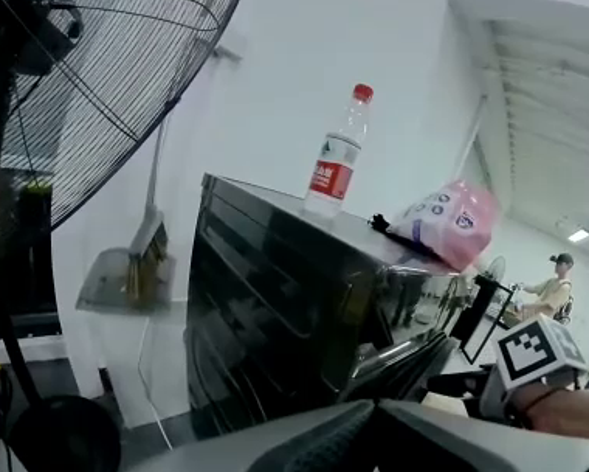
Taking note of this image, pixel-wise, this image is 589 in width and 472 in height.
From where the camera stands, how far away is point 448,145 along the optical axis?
62.84 inches

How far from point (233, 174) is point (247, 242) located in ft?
1.774

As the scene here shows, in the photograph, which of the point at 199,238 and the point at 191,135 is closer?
the point at 199,238

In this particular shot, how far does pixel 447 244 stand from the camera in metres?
0.324

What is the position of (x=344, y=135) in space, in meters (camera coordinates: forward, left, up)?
(0.363, -0.071, 0.159)

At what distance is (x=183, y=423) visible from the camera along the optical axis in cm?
70.8

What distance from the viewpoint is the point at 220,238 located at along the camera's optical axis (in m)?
0.424

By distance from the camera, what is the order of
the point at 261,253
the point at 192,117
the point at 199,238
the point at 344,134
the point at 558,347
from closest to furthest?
the point at 558,347 → the point at 261,253 → the point at 344,134 → the point at 199,238 → the point at 192,117

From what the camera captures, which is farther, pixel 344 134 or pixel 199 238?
pixel 199 238

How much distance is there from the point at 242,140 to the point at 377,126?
0.682 metres

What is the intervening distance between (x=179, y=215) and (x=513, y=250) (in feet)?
18.632

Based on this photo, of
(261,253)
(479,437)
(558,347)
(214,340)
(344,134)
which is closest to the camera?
(479,437)

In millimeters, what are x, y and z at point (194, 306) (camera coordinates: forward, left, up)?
(536, 236, -151)

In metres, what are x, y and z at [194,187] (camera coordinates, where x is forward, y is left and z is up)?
(0.759, 0.310, 0.154)

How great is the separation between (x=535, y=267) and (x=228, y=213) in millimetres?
5672

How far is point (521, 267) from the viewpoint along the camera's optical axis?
3.358 metres

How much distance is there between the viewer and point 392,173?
4.275ft

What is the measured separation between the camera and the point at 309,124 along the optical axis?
91.2cm

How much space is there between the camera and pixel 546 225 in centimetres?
307.2

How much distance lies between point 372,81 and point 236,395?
4.089ft

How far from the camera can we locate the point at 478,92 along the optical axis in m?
1.584

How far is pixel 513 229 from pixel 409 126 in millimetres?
4680

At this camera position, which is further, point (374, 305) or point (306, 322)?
point (306, 322)
